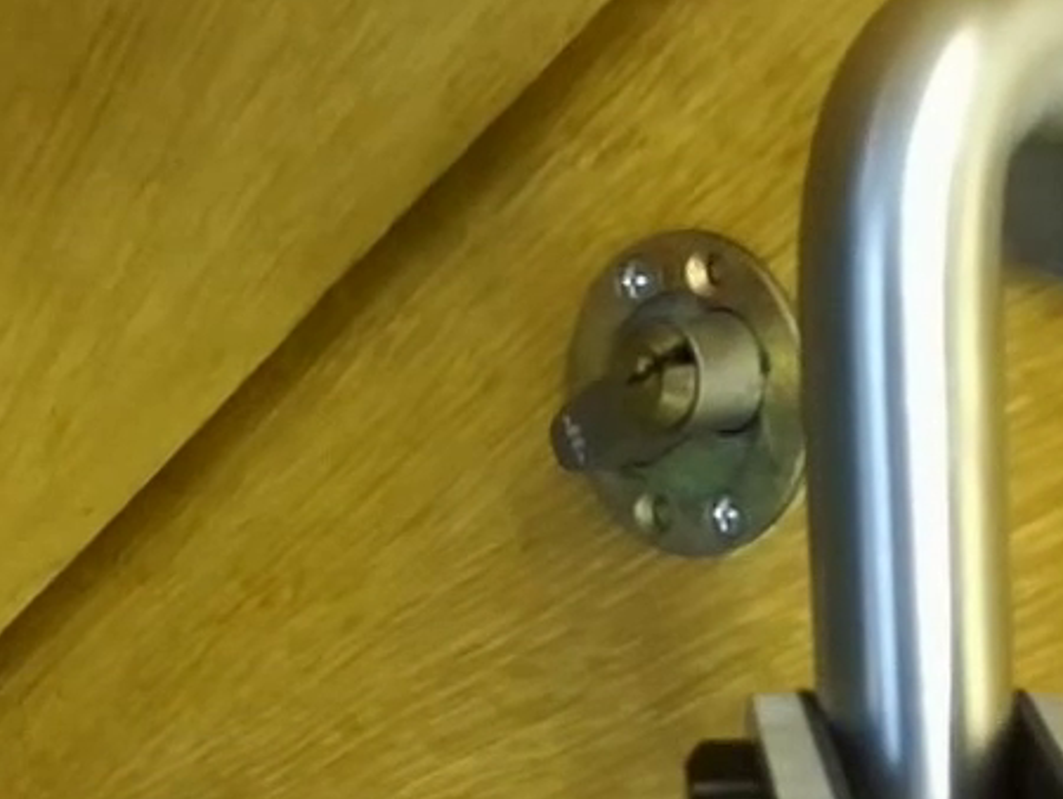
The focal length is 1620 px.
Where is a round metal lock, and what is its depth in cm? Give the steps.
Pixel: (676, 424)
Opposite edges: (677, 232), (677, 554)
Size in the image = 554 - 232 = 322 px
Actual size ~ 4.7 cm
Depth = focal length * actual size / size in the image = 1620 * 4.7 / 322 = 23.6 cm
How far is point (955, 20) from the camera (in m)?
0.15
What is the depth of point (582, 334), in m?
0.25
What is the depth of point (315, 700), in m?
0.32
